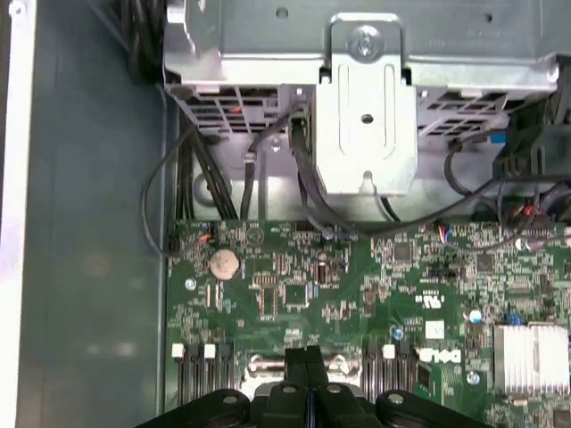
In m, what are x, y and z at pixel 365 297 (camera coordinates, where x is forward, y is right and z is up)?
(0.243, 0.056, -0.055)

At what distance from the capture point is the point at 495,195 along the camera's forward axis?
0.814ft

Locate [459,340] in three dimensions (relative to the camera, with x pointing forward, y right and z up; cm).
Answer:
(24.3, 12.2, -8.5)

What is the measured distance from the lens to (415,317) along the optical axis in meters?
0.24

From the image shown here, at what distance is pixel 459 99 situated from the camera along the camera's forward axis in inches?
7.42

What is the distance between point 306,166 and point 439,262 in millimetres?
132

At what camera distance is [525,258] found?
0.25 meters

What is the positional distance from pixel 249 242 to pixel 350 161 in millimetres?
105

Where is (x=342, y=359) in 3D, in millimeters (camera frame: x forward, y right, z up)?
(240, 40, -97)

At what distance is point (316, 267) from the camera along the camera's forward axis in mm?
245

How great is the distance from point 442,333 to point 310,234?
0.372 ft

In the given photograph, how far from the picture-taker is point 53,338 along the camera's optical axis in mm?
121

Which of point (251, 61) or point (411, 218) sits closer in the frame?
point (251, 61)

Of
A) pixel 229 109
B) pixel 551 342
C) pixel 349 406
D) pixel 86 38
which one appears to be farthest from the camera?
pixel 551 342

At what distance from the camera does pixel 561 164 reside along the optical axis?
0.17m

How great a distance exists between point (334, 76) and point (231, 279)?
146 mm

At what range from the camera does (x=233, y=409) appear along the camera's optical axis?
102 millimetres

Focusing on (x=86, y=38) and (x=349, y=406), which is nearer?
(x=349, y=406)

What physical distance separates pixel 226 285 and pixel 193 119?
112 millimetres

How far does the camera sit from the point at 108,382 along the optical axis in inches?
6.52

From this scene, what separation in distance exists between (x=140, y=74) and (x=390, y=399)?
0.19m

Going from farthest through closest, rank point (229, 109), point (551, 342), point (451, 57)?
point (551, 342) → point (229, 109) → point (451, 57)

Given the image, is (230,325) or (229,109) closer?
(229,109)
